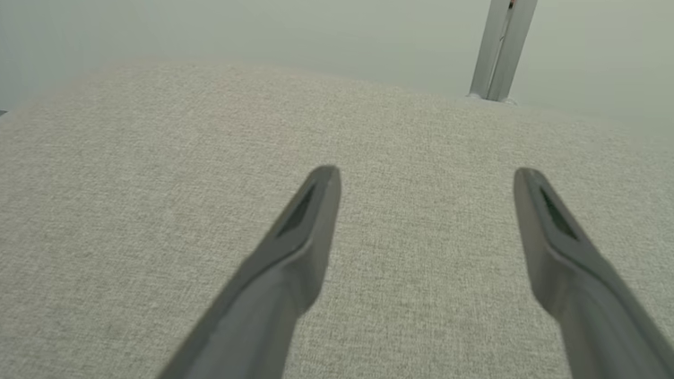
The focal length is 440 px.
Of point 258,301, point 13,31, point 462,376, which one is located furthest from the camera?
point 13,31

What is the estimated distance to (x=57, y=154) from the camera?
32.0cm

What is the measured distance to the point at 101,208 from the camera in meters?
0.274

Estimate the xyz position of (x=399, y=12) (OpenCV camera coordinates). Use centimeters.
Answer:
(10.1, -29.4, 69.8)

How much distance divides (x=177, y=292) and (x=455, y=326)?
13.6 cm

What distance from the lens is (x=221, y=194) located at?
0.935 feet

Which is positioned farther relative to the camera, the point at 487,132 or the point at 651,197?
the point at 487,132

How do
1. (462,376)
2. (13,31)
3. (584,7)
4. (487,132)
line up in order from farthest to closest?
(13,31) > (584,7) > (487,132) > (462,376)

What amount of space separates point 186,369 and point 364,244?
193 millimetres

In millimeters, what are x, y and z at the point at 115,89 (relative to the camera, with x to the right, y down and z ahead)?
(-190, -88, 407)

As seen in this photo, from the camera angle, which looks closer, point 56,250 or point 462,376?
point 462,376

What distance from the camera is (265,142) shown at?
334mm

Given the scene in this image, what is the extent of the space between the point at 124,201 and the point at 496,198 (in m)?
0.233

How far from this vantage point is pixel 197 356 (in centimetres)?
6.7

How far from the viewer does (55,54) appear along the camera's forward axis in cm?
83.1

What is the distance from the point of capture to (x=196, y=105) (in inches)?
14.94

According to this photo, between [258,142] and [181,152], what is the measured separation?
0.169 ft

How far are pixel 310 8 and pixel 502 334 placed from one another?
2.100ft

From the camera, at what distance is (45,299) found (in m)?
0.225

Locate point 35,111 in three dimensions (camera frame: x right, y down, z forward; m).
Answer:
(-0.238, -0.063, 0.382)

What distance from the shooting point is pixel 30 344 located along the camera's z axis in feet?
0.684

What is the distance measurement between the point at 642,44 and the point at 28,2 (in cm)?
104.1
